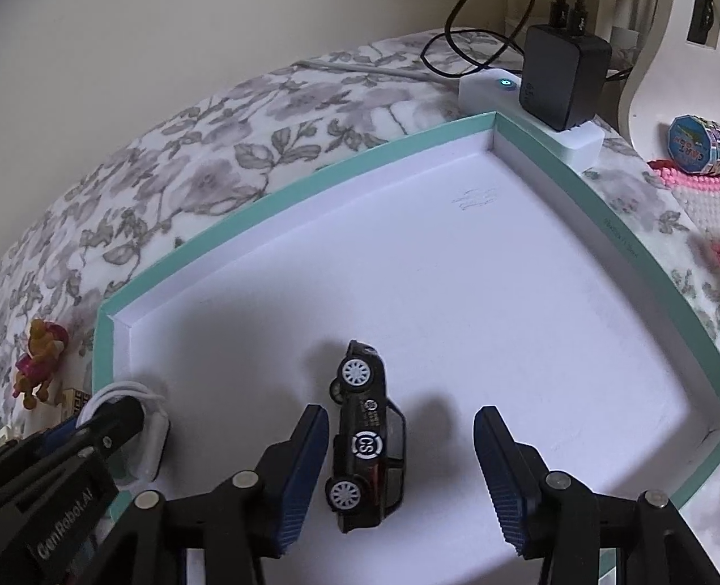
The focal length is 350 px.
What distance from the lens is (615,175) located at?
0.191 meters

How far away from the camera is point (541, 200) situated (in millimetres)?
185

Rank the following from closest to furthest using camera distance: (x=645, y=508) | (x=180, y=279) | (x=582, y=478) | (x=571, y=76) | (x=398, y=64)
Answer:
(x=645, y=508), (x=582, y=478), (x=571, y=76), (x=180, y=279), (x=398, y=64)

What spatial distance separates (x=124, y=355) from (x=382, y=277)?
180mm

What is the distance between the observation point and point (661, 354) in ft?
0.407

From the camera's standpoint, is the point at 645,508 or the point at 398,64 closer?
the point at 645,508

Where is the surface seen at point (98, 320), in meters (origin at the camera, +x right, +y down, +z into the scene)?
(-0.175, 0.014, 0.184)

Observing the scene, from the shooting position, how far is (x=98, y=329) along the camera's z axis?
0.182m

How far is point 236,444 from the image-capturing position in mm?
152

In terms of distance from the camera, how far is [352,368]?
0.126 metres

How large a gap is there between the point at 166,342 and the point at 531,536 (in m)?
0.210

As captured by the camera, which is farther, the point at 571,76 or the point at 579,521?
the point at 571,76

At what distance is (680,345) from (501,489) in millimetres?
122

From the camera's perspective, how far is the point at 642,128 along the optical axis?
0.206 m

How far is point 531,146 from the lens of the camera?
0.177m

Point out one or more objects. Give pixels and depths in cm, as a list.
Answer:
- black charger (561, 76): 14.9 cm
- black toy car (366, 438): 11.5 cm

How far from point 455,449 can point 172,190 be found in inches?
11.93

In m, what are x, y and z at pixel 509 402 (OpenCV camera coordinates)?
(0.064, 0.047, 0.136)
